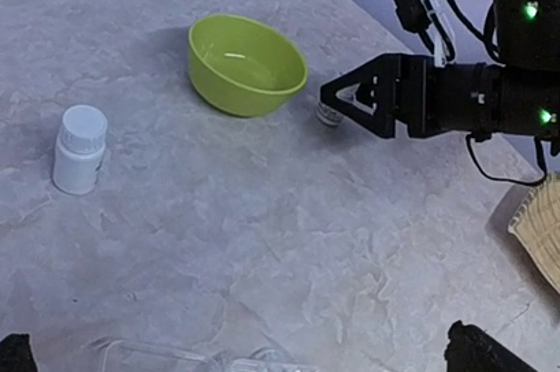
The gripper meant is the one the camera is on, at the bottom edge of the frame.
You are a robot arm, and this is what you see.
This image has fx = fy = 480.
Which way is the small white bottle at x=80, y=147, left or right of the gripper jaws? left
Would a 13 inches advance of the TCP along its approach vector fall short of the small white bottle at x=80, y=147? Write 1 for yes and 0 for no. 0
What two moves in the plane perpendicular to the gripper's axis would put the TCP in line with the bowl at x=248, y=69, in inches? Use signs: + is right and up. 0.5, -2.9
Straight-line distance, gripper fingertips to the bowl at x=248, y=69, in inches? 15.6
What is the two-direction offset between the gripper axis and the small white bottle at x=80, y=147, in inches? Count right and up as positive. -3.8, -2.0
